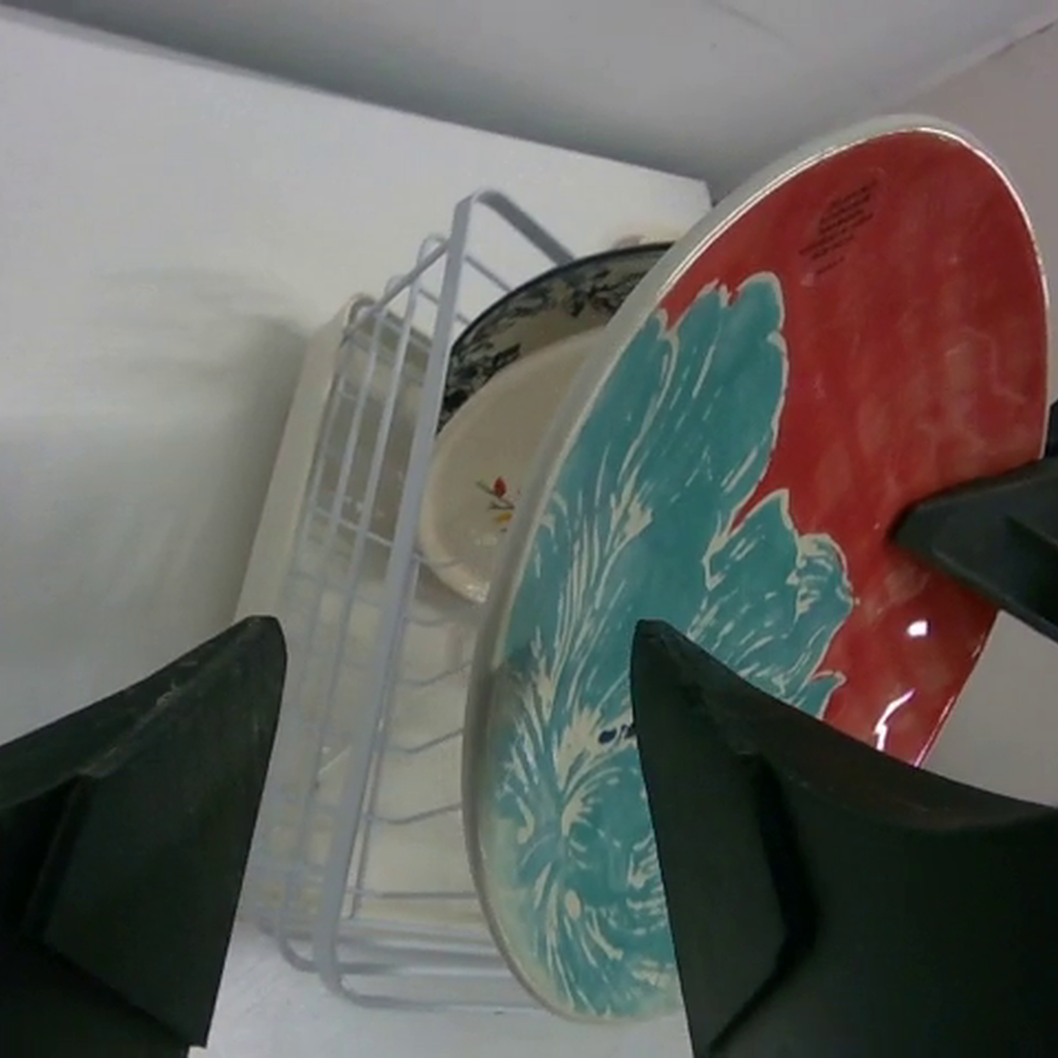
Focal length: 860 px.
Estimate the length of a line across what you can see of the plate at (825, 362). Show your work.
Actual span ≈ 18.3 cm
Edges: (562, 1012), (941, 127)
Span in the image = √((941 - 562)² + (1012 - 127)²) = 963 px
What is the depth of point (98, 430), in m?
0.356
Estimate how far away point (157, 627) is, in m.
0.361
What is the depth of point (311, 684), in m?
0.392
